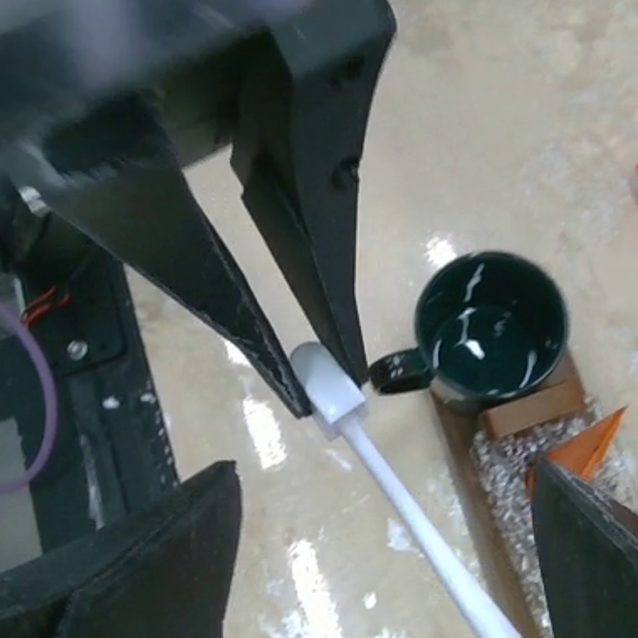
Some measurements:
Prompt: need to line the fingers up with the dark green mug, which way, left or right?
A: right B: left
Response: A

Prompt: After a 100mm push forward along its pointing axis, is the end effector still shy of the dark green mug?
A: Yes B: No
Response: A

